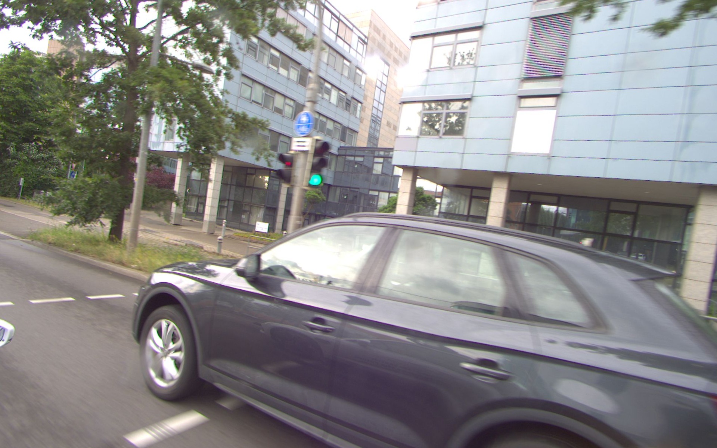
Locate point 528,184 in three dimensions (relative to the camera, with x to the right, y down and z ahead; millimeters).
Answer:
(8833, -2506, 19316)

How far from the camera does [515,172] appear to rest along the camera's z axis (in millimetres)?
16603

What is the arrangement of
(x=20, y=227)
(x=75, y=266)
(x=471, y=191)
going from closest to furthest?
(x=75, y=266)
(x=20, y=227)
(x=471, y=191)

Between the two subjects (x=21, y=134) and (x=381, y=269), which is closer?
(x=381, y=269)

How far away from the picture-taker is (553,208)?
21413 millimetres

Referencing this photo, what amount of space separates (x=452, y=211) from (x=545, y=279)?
83.5 feet

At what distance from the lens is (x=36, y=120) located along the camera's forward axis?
33.6 metres

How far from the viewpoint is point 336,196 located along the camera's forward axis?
1707 inches

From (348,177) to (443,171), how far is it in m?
22.2

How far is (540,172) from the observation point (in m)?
16.1

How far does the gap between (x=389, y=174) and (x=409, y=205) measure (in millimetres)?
22415

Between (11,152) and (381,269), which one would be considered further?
(11,152)

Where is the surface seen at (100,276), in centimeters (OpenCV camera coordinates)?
(-530, 84, 752)

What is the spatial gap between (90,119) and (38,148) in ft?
115

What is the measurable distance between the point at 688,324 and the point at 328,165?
5301 millimetres

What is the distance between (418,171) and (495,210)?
4928 mm

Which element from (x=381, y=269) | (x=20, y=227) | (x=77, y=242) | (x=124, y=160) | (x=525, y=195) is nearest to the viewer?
(x=381, y=269)

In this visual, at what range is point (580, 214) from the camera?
67.7 ft

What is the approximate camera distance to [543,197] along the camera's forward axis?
22.9 metres

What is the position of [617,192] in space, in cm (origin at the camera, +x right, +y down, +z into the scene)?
(1238, -191, 1772)

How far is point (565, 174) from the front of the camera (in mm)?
15503

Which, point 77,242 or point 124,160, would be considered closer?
point 77,242

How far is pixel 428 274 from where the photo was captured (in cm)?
226
